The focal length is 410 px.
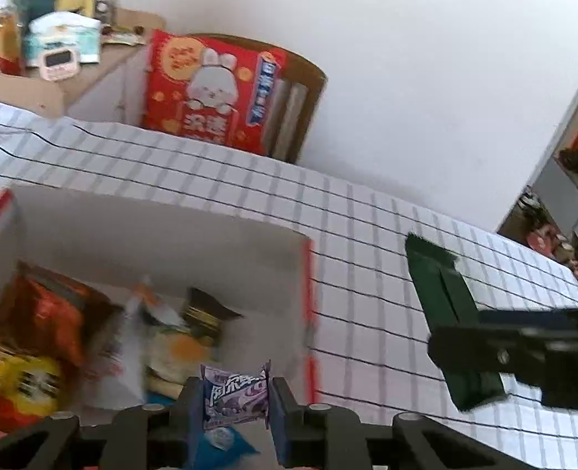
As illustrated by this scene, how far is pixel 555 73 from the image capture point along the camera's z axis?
3.422 ft

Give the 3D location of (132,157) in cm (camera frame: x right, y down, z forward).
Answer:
(-22.1, -11.6, 55.9)

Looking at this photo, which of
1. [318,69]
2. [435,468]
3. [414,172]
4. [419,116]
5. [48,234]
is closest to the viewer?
[435,468]

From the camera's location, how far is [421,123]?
1212 millimetres

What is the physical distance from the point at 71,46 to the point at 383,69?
828 mm

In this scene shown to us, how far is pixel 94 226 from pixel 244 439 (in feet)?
0.731

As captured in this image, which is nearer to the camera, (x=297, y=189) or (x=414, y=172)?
(x=297, y=189)

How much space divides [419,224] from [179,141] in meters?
0.391

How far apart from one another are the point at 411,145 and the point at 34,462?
52.12 inches

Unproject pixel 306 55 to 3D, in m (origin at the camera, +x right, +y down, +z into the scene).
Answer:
(0.061, -0.511, 1.107)

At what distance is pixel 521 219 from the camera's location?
2533 mm

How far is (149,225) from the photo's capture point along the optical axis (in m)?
0.344

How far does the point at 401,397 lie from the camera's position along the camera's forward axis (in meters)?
0.382

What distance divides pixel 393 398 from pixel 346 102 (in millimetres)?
985

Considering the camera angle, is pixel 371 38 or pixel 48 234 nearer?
pixel 48 234

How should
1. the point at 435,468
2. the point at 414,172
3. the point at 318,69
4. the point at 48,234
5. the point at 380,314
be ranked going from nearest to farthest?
the point at 435,468 → the point at 48,234 → the point at 380,314 → the point at 318,69 → the point at 414,172

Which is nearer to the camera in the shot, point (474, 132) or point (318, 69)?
point (318, 69)

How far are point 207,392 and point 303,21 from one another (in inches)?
44.37

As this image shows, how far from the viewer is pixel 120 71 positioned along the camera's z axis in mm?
808

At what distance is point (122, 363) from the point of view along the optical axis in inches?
11.27

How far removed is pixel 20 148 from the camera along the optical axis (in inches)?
20.05

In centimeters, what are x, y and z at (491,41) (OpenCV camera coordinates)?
(60.7, -57.9, 102.3)

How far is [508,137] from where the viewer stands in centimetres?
120.7
